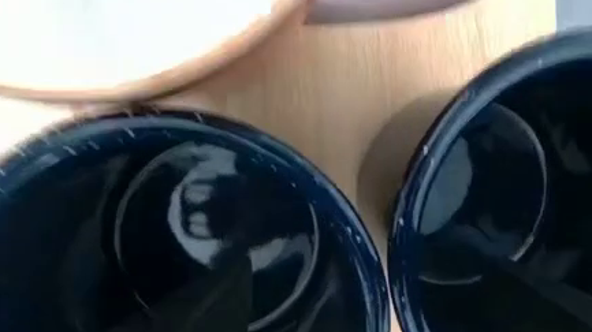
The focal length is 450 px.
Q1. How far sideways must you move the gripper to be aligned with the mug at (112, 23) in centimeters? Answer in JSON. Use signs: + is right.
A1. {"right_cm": -4.2}

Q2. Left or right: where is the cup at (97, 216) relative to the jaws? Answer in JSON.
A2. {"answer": "left"}

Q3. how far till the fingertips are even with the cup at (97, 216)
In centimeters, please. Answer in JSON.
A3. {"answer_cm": 5.4}

